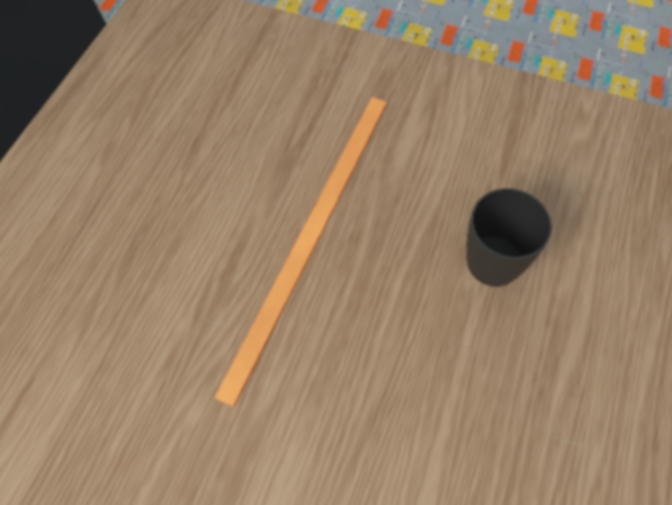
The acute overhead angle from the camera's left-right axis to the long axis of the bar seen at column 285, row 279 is 66°.
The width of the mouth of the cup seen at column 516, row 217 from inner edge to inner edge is 5.1 cm.
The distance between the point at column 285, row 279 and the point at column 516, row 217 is 17.6 cm.
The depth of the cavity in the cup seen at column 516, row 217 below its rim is 5.9 cm.
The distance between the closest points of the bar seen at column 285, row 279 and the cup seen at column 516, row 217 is 10.9 cm.
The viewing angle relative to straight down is 26°.
